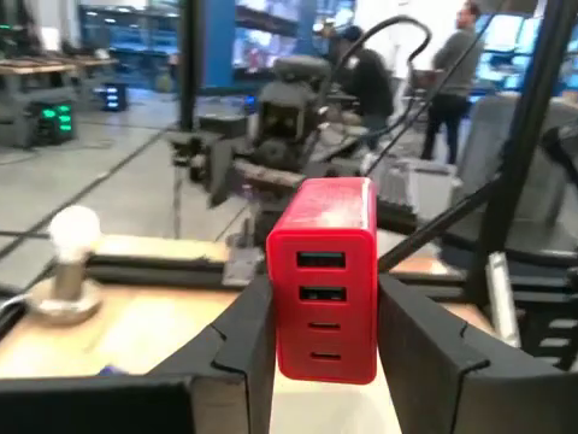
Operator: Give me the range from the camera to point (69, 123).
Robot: It's about 173.6 in away.
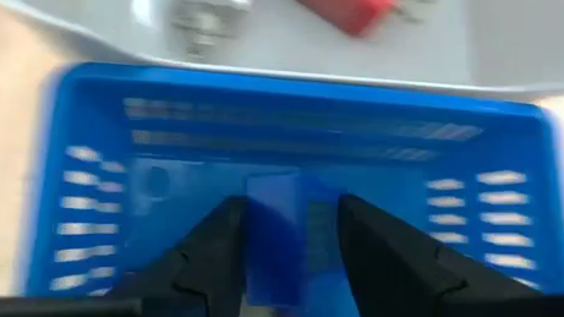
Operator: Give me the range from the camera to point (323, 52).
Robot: It's about 6.9 in away.
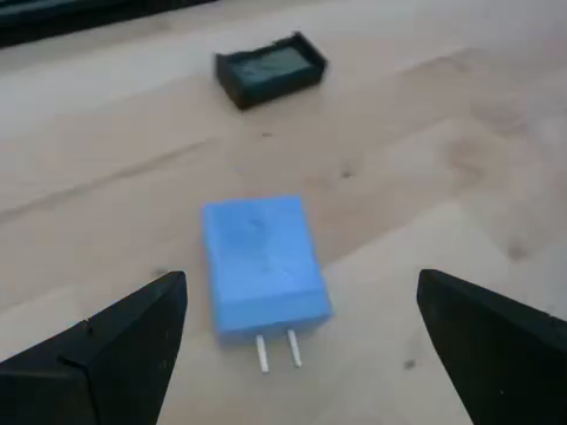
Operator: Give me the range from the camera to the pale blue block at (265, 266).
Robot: It's about 6.3 in away.
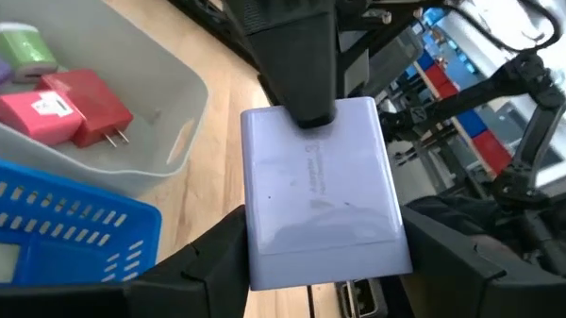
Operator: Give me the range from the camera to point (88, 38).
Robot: It's about 10.2 in away.
